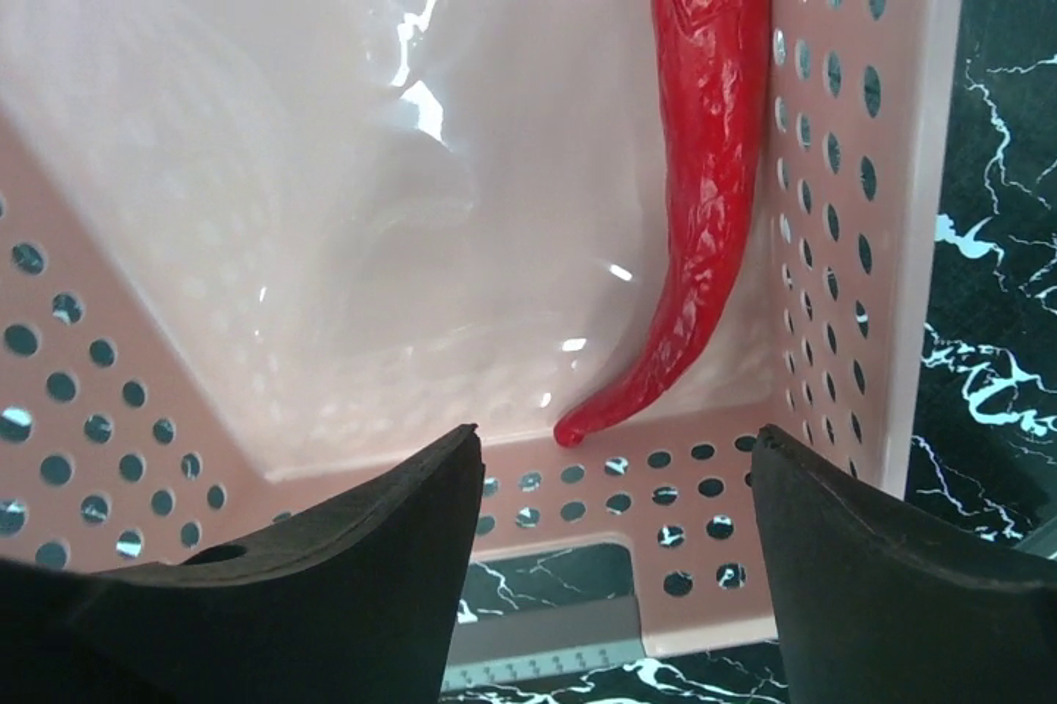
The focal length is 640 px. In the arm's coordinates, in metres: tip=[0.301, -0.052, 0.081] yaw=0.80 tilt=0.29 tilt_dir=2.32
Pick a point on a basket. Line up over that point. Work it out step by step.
Basket: at (335, 219)
Where the gripper would land: (611, 308)
Error right in the image ~ -0.079 m
Error up in the image ~ 0.031 m
Image right, in the arm's axes = (cos(yaw), sin(yaw)) = (cos(0.80), sin(0.80)) = (0.697, 0.717)
Image up, in the arm's axes = (-sin(yaw), cos(yaw)) = (-0.717, 0.697)
Move = error right * image right + error up * image up = -0.079 * (0.697, 0.717) + 0.031 * (-0.717, 0.697) = (-0.077, -0.035) m
Goal = tip + move = (0.301, -0.052) + (-0.077, -0.035) = (0.224, -0.087) m
Distance to move = sqrt((-0.077)**2 + (-0.035)**2) = 0.085 m
Lined up before the move (within 0.02 m)? 0.085 >= 0.02, so no
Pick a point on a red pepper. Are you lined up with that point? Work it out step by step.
Red pepper: at (715, 169)
Where the gripper would land: (611, 308)
Error right in the image ~ 0.024 m
Error up in the image ~ 0.053 m
Image right, in the arm's axes = (cos(yaw), sin(yaw)) = (cos(0.80), sin(0.80)) = (0.697, 0.717)
Image up, in the arm's axes = (-sin(yaw), cos(yaw)) = (-0.717, 0.697)
Move = error right * image right + error up * image up = 0.024 * (0.697, 0.717) + 0.053 * (-0.717, 0.697) = (-0.021, 0.054) m
Goal = tip + move = (0.301, -0.052) + (-0.021, 0.054) = (0.280, 0.002) m
Distance to move = sqrt((-0.021)**2 + 0.054**2) = 0.058 m
Lined up (within 0.02 m)? 0.058 >= 0.02, so no
